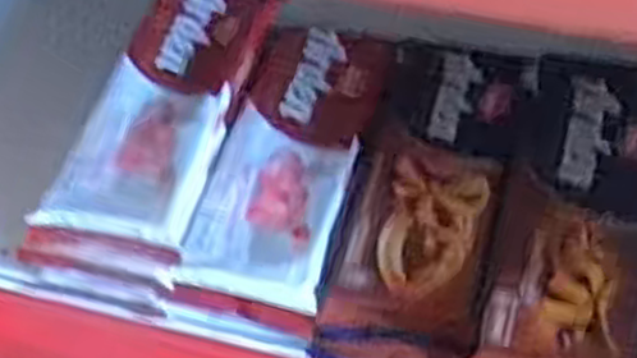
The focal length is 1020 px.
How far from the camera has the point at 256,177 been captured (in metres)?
0.440

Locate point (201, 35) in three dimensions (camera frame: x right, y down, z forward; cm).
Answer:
(-5.6, -6.8, 48.6)

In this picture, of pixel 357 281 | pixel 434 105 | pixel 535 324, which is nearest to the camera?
pixel 535 324

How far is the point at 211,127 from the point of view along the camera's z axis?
0.440 m

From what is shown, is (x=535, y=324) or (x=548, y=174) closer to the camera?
(x=535, y=324)

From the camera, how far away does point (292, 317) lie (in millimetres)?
404

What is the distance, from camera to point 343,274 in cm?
40.5

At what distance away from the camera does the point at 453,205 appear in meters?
0.426

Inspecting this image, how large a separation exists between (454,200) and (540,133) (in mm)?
50

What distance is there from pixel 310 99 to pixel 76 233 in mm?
131

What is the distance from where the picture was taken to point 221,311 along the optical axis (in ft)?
1.346

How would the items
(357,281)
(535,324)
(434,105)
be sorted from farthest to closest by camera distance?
1. (434,105)
2. (357,281)
3. (535,324)

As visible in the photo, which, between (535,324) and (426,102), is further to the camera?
(426,102)

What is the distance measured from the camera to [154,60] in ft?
1.534

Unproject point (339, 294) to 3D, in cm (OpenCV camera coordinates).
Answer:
(0.8, 4.6, 40.1)

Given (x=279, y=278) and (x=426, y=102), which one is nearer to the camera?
(x=279, y=278)

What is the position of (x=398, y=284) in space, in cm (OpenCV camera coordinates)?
(3.2, 4.2, 40.2)

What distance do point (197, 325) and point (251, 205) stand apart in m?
0.055

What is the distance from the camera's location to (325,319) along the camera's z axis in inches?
15.75

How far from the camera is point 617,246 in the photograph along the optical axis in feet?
1.281

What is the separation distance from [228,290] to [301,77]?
0.127m

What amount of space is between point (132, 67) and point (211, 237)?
0.325ft

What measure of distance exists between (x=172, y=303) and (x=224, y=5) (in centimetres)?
16.4
